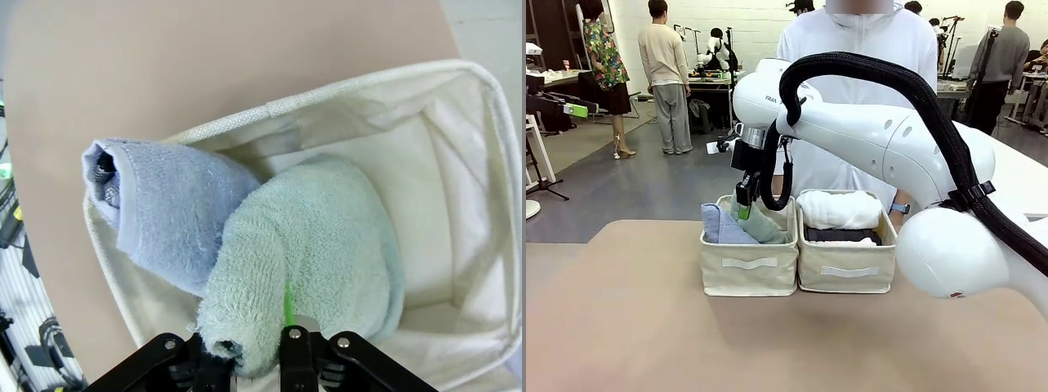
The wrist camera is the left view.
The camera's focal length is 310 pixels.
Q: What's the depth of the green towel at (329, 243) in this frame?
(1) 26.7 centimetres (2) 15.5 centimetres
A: (2) 15.5 centimetres
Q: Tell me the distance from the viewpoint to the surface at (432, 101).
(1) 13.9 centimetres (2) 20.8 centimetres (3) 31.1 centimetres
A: (2) 20.8 centimetres
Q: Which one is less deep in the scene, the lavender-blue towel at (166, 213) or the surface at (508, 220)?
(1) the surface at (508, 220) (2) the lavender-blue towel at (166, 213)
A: (2) the lavender-blue towel at (166, 213)
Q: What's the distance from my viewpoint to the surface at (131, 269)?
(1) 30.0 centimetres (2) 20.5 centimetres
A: (2) 20.5 centimetres
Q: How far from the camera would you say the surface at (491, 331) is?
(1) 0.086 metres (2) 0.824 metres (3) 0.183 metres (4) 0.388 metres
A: (3) 0.183 metres
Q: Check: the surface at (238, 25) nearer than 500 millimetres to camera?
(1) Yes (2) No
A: (1) Yes
